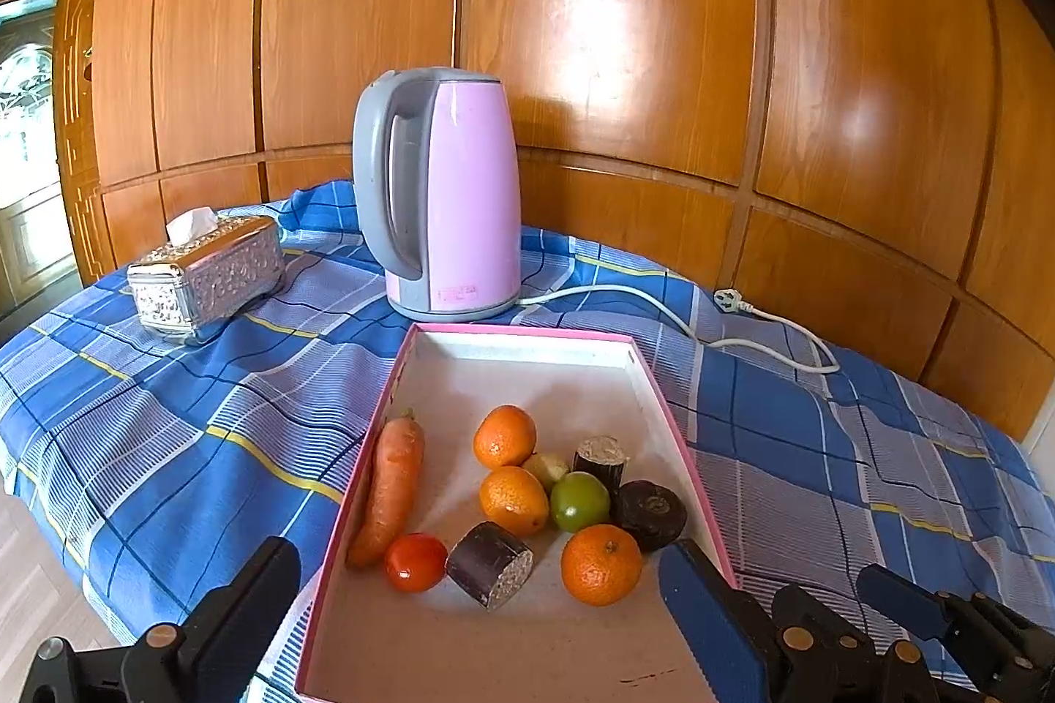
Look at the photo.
### If this photo were flipped top-to-bottom, on which side of centre would the silver tissue box at (x=187, y=288) be: right or left?
left

### If the silver tissue box at (x=187, y=288) slid sideways at a constant speed, which way, left or right, would get it out of the photo later?
right

